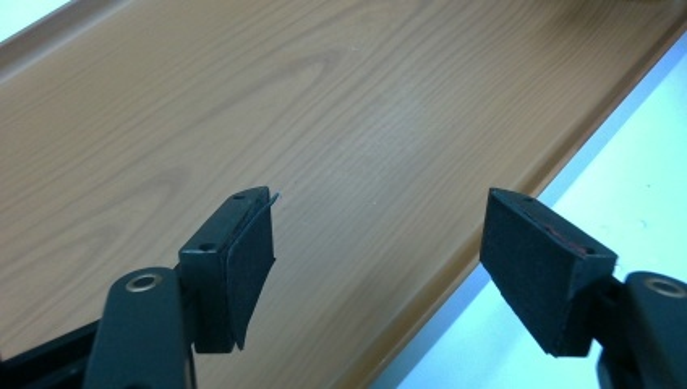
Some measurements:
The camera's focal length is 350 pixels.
Estimate the true distance between the point at (91, 290) and the point at (89, 256). Give it in cm. Reply in plain English. -> Just about 1.6 cm.
What's the range from the camera to the point at (91, 290) (cm)? Reply in plain English. -> I'd say 15.0 cm.
What is the depth separation between the point at (99, 145) and the point at (44, 20), the farther of the two (cm)? Reply in plain English. -> About 3.2 cm further away.
Guess how far the point at (89, 256) is from the lens. Give it in cm. Reply in plain English. -> The depth is 15.6 cm.
depth from camera for the point at (444, 265)
Give it in cm. Reply in plain English. -> That's 14.1 cm.
How much distance separates the camera from the point at (290, 248) (cm)? Reply in plain English. -> Somewhere near 14.9 cm.
How far is the point at (208, 252) from where the picture was taken (cm)? Reply in plain English. -> Approximately 6.8 cm.
